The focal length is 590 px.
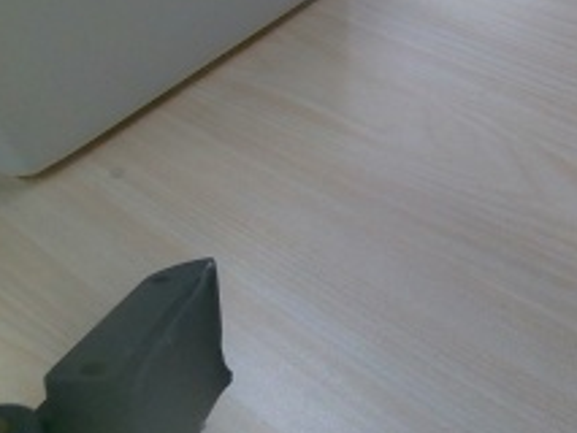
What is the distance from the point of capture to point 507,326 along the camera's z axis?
18.1 cm

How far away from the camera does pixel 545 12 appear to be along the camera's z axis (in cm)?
29.1

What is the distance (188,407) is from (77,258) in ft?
0.512

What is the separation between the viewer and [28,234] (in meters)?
0.240

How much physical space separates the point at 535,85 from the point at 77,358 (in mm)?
241

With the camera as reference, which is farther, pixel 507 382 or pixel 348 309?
pixel 348 309

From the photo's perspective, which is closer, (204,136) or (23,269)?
(23,269)

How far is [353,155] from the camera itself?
242 millimetres

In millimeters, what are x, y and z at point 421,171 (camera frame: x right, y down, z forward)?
(53, -18, 231)

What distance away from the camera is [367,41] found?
0.294m

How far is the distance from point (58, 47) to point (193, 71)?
0.065 metres

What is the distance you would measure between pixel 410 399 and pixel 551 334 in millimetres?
51

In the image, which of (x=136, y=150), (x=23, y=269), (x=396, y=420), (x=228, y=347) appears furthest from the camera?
(x=136, y=150)

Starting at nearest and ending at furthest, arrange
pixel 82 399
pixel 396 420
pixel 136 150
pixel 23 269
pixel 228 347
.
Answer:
pixel 82 399 < pixel 396 420 < pixel 228 347 < pixel 23 269 < pixel 136 150

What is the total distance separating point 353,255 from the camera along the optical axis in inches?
8.23

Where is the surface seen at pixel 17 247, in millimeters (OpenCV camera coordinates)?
(-100, 12, 236)

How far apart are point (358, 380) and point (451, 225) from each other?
0.227 feet

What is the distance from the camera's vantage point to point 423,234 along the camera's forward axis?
0.690ft

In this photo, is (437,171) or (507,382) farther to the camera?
(437,171)

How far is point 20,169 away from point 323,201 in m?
0.121

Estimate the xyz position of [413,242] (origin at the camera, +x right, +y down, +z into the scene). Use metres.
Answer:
(0.045, 0.009, 0.209)

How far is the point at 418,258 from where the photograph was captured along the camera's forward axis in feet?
0.669

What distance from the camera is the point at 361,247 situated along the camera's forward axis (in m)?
0.211
